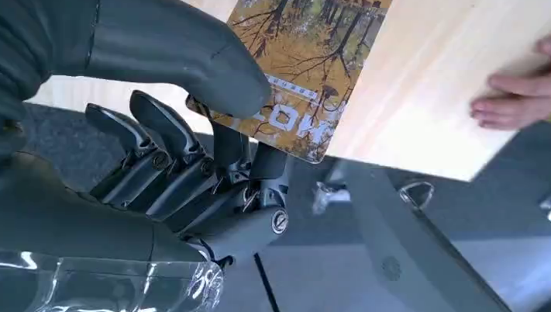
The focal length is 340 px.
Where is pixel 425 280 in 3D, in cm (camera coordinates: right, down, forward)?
(50.4, 41.8, 116.0)

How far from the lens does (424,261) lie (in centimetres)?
121.6

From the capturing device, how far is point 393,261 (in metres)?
1.272

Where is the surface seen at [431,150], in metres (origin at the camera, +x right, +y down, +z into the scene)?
(0.213, -0.008, 0.469)

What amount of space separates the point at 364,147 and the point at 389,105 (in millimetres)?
59

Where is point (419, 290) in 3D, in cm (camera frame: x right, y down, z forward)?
(49.0, 45.9, 117.6)

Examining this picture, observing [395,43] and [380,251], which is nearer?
[395,43]

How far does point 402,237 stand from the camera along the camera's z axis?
1279 mm

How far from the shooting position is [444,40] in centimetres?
34.6

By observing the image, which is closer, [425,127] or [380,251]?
[425,127]

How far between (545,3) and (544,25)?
0.102 feet

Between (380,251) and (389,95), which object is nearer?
(389,95)

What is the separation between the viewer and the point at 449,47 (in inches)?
13.99

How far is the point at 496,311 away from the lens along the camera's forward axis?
112.0cm

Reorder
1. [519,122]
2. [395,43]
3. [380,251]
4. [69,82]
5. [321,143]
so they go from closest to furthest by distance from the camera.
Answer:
[321,143]
[69,82]
[395,43]
[519,122]
[380,251]

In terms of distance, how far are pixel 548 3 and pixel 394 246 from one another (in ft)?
3.430

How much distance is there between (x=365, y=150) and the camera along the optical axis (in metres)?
0.421

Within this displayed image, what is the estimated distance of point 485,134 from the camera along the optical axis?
1.604ft

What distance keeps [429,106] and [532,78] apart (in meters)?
0.121

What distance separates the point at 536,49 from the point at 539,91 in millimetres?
51

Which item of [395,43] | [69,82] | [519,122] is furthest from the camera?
[519,122]

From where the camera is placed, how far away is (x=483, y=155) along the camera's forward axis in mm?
526

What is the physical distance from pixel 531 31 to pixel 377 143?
205 mm
